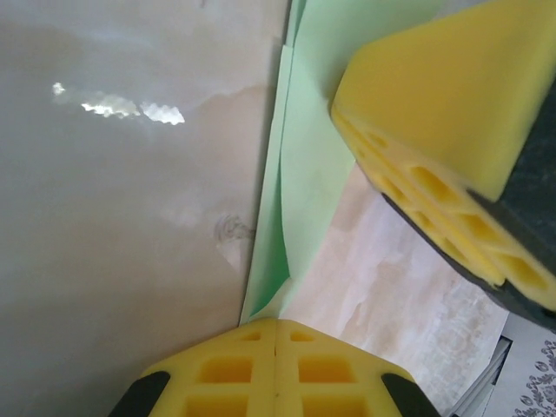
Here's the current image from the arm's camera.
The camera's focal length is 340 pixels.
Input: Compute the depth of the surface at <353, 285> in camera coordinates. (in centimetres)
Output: About 11.9 cm from the camera.
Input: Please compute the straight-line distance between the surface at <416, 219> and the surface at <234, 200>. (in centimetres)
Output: It's about 6.1 cm.
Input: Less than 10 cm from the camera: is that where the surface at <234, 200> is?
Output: yep
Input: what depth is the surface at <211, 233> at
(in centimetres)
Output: 7.1 cm or so.
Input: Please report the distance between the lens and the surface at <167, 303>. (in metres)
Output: Close to 0.069 m.
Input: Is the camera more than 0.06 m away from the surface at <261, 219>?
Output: yep
